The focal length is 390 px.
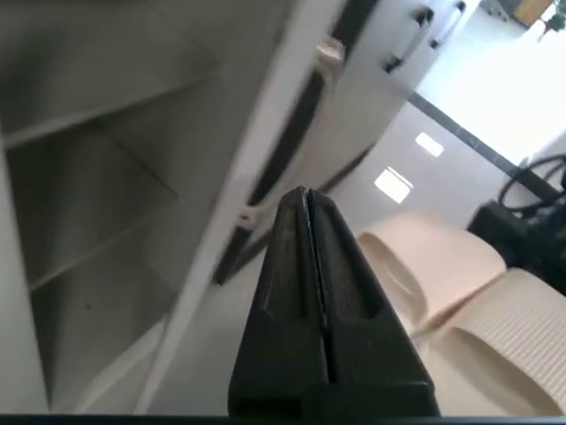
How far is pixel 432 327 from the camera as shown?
0.870 ft

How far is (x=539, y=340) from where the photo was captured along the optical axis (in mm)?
240

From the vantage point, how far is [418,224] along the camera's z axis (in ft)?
0.96

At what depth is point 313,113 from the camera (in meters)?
0.58

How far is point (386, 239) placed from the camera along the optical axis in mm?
283

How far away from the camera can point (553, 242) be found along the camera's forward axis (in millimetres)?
309

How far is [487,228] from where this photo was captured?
35.0cm
